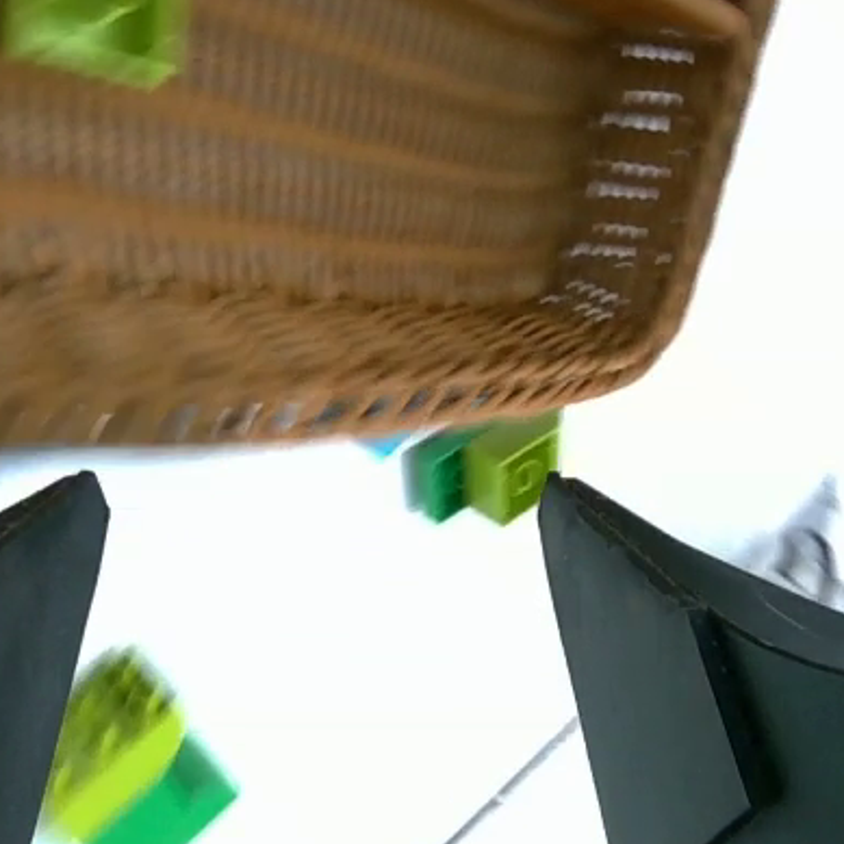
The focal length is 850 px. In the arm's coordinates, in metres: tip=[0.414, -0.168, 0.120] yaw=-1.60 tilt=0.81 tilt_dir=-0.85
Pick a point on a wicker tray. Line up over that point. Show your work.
Wicker tray: pixel (415, 196)
Where the gripper would land: (194, 414)
Gap right in the image ~ 0.110 m
Gap up in the image ~ 0.031 m
Image right, in the arm's axes = (cos(yaw), sin(yaw)) = (cos(-1.60), sin(-1.60)) = (-0.029, -1.000)
Image up, in the arm's axes = (-sin(yaw), cos(yaw)) = (1.000, -0.029)
Move = gap right * image right + gap up * image up = 0.110 * (-0.029, -1.000) + 0.031 * (1.000, -0.029) = (0.028, -0.111) m
Target = tip + move = (0.414, -0.168) + (0.028, -0.111) = (0.442, -0.279) m
Length of the move = sqrt(0.028**2 + (-0.111)**2) = 0.114 m
Lined up before moving (within 0.02 m)? 0.114 >= 0.02, so no
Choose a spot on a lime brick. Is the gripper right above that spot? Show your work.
Lime brick: pixel (510, 461)
Where the gripper would land: (194, 414)
Gap right in the image ~ 0.147 m
Gap up in the image ~ -0.069 m
Image right, in the arm's axes = (cos(yaw), sin(yaw)) = (cos(-1.60), sin(-1.60)) = (-0.029, -1.000)
Image up, in the arm's axes = (-sin(yaw), cos(yaw)) = (1.000, -0.029)
Move = gap right * image right + gap up * image up = 0.147 * (-0.029, -1.000) + (-0.069) * (1.000, -0.029) = (-0.073, -0.145) m
Target = tip + move = (0.414, -0.168) + (-0.073, -0.145) = (0.341, -0.313) m
Length of the move = sqrt((-0.073)**2 + (-0.145)**2) = 0.162 m
Lined up (within 0.02 m)? 0.162 >= 0.02, so no
